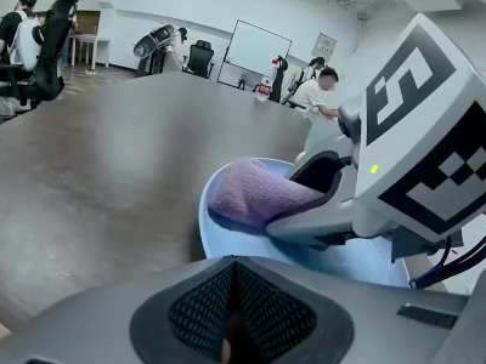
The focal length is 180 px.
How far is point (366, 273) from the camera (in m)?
0.164
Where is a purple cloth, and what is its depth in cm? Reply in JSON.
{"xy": [250, 195], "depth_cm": 16.0}
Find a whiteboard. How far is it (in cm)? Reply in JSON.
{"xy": [256, 47], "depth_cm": 371.3}
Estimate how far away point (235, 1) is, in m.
3.358
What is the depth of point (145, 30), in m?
3.679
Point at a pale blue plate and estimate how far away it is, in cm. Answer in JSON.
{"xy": [361, 261], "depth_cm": 17.9}
